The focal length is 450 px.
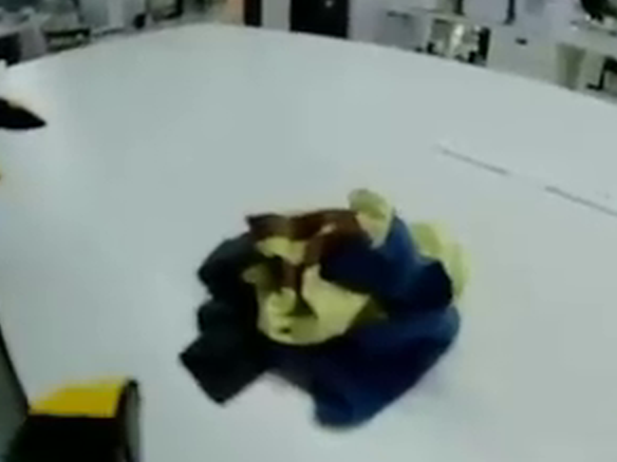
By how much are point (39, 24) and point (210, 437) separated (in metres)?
5.95

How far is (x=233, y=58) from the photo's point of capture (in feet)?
3.85

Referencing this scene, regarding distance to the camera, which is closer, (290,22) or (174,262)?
(174,262)

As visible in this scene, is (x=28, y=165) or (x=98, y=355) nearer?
(x=98, y=355)

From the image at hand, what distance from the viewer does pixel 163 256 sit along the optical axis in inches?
16.05

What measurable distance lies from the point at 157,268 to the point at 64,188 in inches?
9.64

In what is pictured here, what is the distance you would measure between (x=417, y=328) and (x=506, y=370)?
0.259 ft

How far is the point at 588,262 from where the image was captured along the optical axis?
37.6 centimetres

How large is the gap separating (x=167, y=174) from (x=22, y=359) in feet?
1.05

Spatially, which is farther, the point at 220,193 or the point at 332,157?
the point at 332,157

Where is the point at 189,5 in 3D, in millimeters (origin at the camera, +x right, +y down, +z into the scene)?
(-1843, -3167, 5673)

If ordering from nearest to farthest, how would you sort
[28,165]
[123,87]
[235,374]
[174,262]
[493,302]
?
[235,374] < [493,302] < [174,262] < [28,165] < [123,87]

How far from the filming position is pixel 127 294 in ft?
1.19

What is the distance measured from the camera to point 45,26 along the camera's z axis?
4.46 m

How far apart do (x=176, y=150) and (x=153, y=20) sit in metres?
5.89

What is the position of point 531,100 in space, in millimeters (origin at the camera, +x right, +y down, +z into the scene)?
(485, -285, 857)

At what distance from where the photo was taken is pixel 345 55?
3.855 ft

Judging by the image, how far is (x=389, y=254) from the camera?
285 mm

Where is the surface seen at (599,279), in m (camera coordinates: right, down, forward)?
(0.270, 0.053, 0.354)

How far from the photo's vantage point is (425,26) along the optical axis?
2.88 metres

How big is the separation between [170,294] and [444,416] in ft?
0.77

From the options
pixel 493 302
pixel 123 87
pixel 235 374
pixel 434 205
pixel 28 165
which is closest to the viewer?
pixel 235 374

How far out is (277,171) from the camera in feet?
1.82
